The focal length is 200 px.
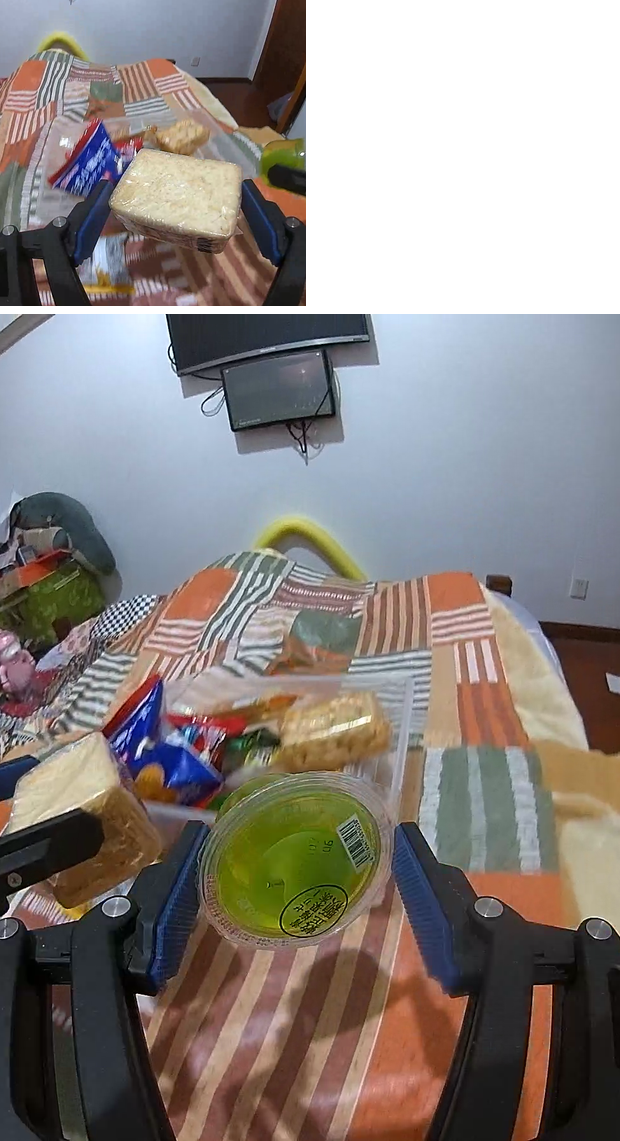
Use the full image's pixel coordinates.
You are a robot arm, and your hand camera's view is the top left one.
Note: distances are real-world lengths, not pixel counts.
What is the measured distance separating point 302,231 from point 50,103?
594 mm

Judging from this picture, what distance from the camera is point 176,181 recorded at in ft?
0.365

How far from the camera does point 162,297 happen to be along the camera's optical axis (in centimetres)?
17.1

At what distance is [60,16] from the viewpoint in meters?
1.065

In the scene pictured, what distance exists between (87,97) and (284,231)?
56.0cm

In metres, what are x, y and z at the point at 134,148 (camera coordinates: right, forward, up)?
(-0.024, 0.250, 0.006)

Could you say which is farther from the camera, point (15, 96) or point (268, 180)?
point (15, 96)

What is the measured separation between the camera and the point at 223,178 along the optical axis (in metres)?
0.110

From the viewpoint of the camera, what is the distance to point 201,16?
4.647 ft

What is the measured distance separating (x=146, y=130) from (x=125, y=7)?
141.8 cm

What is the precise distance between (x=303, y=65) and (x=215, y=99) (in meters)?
1.558

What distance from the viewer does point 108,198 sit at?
10.9cm

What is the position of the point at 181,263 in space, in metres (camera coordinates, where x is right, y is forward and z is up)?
(0.029, 0.201, -0.130)

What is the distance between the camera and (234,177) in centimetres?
10.9

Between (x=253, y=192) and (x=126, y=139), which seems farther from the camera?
(x=126, y=139)

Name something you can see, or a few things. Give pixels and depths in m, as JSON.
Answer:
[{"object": "striped snack packet", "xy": [103, 266], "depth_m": 0.179}, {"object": "wooden door", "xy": [299, 19], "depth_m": 1.192}]

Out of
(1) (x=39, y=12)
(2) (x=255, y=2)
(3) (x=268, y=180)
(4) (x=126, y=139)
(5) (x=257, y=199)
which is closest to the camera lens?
(5) (x=257, y=199)

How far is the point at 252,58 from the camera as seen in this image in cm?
195.4
